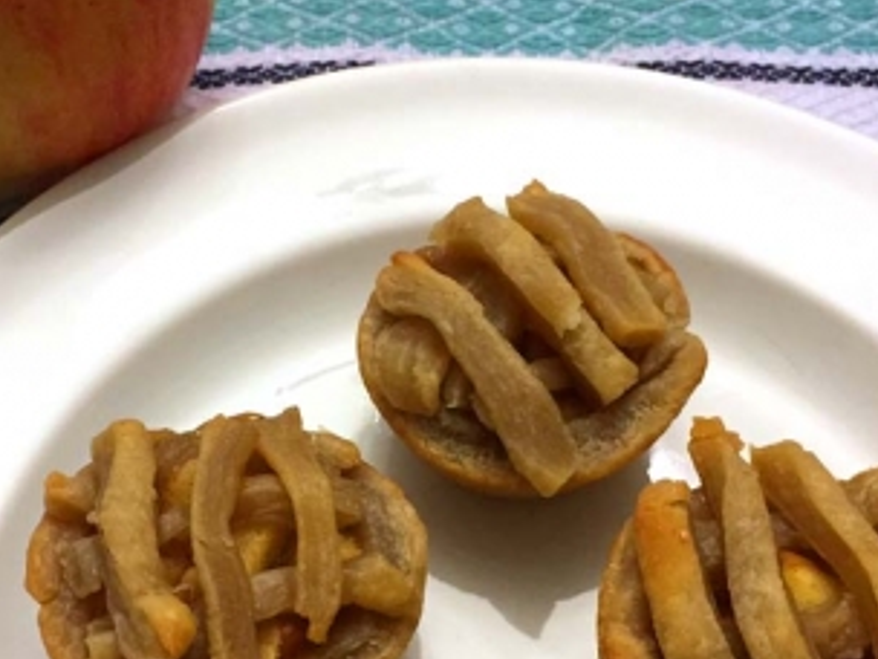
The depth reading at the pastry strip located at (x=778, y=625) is 30 centimeters.
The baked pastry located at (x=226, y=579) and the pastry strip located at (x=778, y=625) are 8 centimeters apart.
